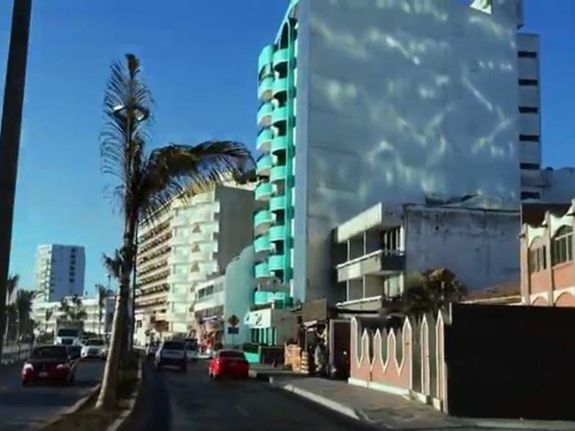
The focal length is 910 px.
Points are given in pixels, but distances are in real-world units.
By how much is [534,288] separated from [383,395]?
1401 cm

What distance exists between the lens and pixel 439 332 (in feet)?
84.6

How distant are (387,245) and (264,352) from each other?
13.5 meters

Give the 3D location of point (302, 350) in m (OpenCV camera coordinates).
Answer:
(0.95, 8.46, 57.41)

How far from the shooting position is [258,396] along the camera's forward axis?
3292 centimetres

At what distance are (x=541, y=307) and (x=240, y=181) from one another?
1046 cm

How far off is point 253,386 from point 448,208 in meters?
28.6

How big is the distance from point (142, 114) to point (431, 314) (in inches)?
480

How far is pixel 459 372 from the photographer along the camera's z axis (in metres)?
25.0

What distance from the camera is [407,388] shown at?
3098 centimetres

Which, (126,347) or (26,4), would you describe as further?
(126,347)

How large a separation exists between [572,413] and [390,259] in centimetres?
3817

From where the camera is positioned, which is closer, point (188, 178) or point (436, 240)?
point (188, 178)

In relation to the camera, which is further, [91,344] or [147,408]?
[91,344]

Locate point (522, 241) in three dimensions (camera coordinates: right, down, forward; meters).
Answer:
(11.29, 1.24, 44.27)

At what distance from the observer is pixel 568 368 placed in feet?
83.4

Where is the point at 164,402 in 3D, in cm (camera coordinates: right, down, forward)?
(-385, 583, 2834)

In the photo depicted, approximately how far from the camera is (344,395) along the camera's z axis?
3246 centimetres

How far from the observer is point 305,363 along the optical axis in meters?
54.6

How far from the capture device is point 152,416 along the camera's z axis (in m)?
22.8

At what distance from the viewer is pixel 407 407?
87.4 feet

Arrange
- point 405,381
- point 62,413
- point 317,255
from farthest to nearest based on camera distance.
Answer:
point 317,255, point 405,381, point 62,413

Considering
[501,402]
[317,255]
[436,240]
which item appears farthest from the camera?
[317,255]
